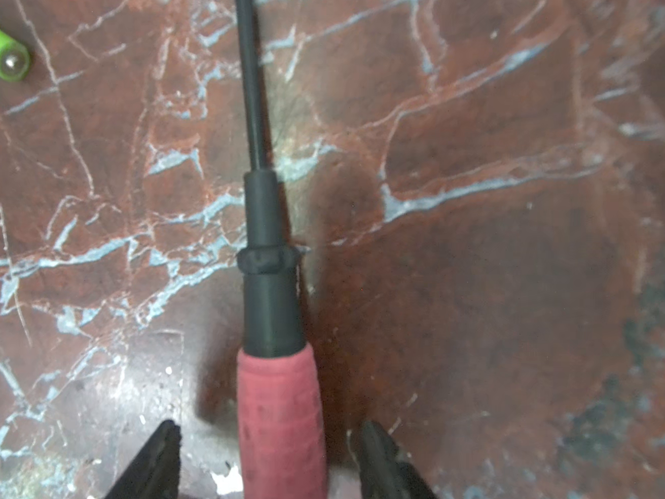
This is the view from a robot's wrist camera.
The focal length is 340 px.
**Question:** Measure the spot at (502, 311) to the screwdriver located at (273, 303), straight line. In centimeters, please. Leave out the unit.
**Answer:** 5.9

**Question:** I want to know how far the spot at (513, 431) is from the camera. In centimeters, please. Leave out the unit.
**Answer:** 10.3

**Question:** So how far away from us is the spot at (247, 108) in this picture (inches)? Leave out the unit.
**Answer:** 3.5

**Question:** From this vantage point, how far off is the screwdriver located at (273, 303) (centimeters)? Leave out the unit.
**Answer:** 8.2

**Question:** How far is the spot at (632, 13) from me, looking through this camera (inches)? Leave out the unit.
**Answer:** 3.6

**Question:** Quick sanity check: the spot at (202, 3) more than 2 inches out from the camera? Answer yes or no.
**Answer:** Yes.

